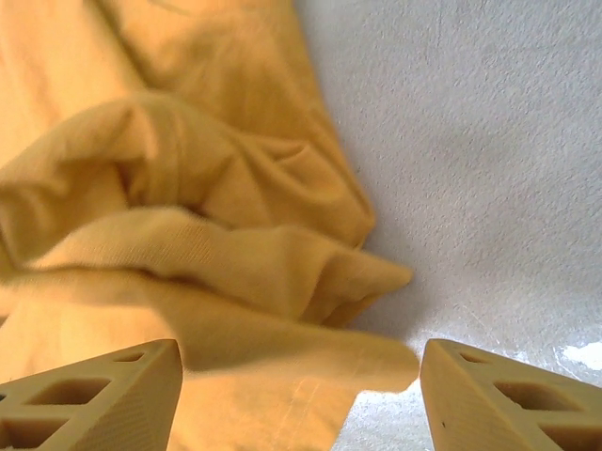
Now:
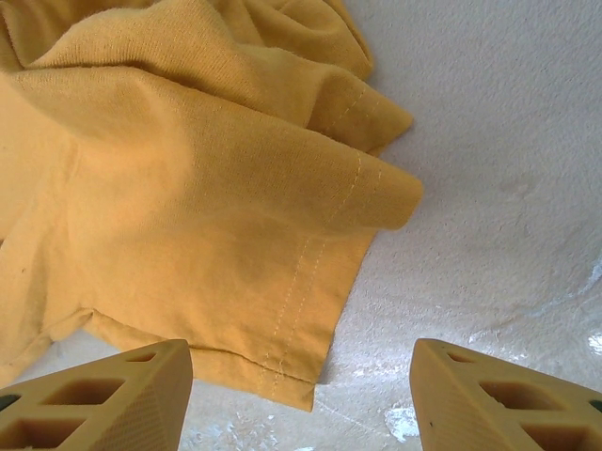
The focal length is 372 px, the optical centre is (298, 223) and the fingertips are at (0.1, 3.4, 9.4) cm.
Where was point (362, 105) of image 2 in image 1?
[361, 276]
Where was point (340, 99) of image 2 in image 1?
[341, 273]
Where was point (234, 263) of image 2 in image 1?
[230, 396]
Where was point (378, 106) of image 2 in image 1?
[377, 272]
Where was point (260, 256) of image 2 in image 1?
[255, 390]
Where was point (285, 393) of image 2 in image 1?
out of view
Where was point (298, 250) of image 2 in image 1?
[294, 385]
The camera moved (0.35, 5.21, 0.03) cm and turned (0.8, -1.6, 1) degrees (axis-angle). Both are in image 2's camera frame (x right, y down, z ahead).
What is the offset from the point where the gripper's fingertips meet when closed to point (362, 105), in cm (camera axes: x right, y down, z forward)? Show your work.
Match in image 1: (361, 276)
Lens distortion: small
With the camera's turn undone = (361, 276) rotated by (-0.8, 1.6, -1) degrees = (373, 280)
Parallax in y = 280 - 105 = 175 px
Pixels from centre = 280 - 223 = 57 px
Depth = (focal length * move down - pixels from centre * move ahead) / parallax = (372 * 5.21 - 57 * 0.03) / 175 = (1938.12 - 1.71) / 175 = 1936.41 / 175 = 11.1 cm
Right of the camera = (x - centre x) * depth / focal length = (362 - 298) * 11.1 / 372 = 1.9 cm
Down from the camera = (y - centre y) * depth / focal length = (105 - 223) * 11.1 / 372 = -3.5 cm
Offset = (right, down, depth) - fingertips = (1.9, -3.5, 11.1) - (0.1, 3.4, 9.4) = (1.8, -6.9, 1.7) cm
Would the fingertips close on that exact spot? no
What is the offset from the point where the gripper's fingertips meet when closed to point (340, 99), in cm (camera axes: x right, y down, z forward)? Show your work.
Match in image 1: (341, 273)
Lens distortion: small
With the camera's turn undone = (341, 273) rotated by (-0.8, 1.6, -1) degrees = (353, 278)
Parallax in y = 278 - 99 = 179 px
Pixels from centre = 278 - 223 = 55 px
Depth = (focal length * move down - pixels from centre * move ahead) / parallax = (372 * 5.21 - 55 * 0.03) / 179 = (1938.12 - 1.65) / 179 = 1936.47 / 179 = 10.8 cm
Right of the camera = (x - centre x) * depth / focal length = (340 - 298) * 10.8 / 372 = 1.2 cm
Down from the camera = (y - centre y) * depth / focal length = (99 - 223) * 10.8 / 372 = -3.6 cm
Offset = (right, down, depth) - fingertips = (1.2, -3.6, 10.8) - (0.1, 3.4, 9.4) = (1.1, -7.0, 1.4) cm
Would the fingertips close on that exact spot? no
